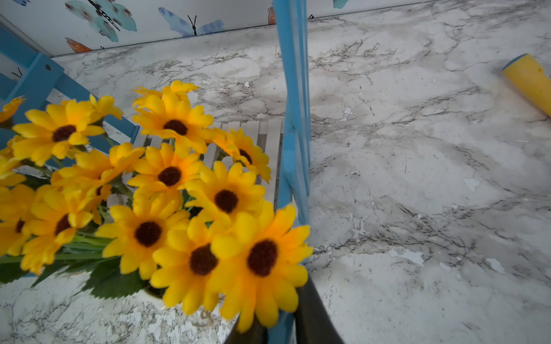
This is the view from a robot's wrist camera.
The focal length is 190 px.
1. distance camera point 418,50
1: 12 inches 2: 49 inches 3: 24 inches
1
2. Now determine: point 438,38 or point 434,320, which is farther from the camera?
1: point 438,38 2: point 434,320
1
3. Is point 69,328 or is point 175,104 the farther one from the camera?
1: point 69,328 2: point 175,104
1
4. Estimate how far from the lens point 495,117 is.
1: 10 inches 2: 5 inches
1
